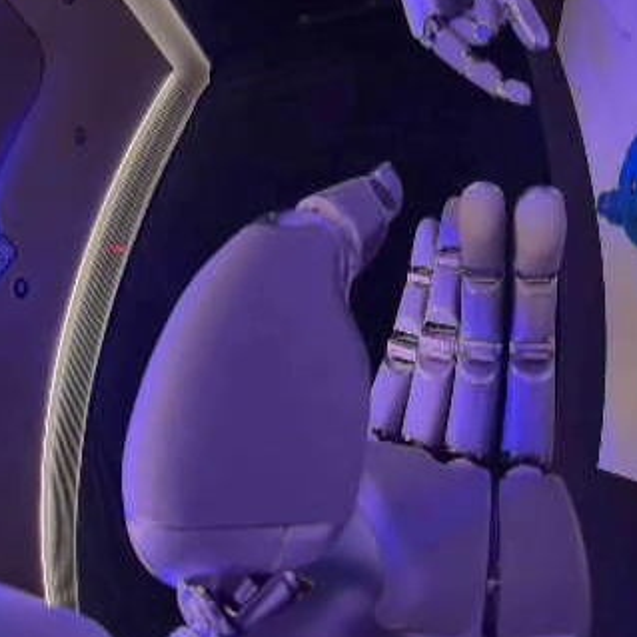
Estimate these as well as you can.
> I want to know how far the surface at column 196, row 84 is from the camera. [centimeters]
130.4 cm
> what is distance of the surface at column 490, row 110 to the camera
[centimeters]
63.2 cm
> distance from camera to the surface at column 178, row 274, in centimeters?
98.8 cm
> Would you say the surface at column 338, row 48 or the surface at column 218, row 122 is farther from the camera?
The surface at column 218, row 122
> How far away does the surface at column 282, row 50 sit from the point where this was shot, in centimeters?
113.7 cm
> In this picture, how far from the camera is the surface at column 444, row 158, in centimeters?
67.0 cm
